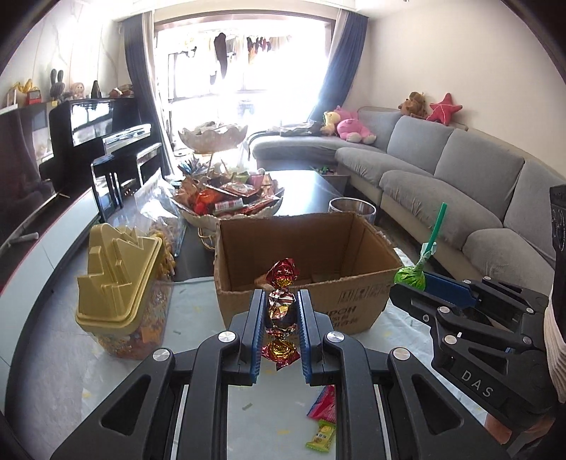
- What depth would a depth sensor at the camera report for pixel 356,97?
Options: 1.28 m | 2.32 m
- 2.32 m
- What's farther from the viewpoint: pixel 148,78 or pixel 416,225?
Options: pixel 416,225 | pixel 148,78
- pixel 148,78
- Camera-to-pixel 209,95 range?
Options: 3.22 m | 5.40 m | 1.91 m | 1.14 m
- 3.22 m
- Depth to pixel 300,80, please.
Options: 1.38 m | 0.68 m | 2.80 m
- 2.80 m
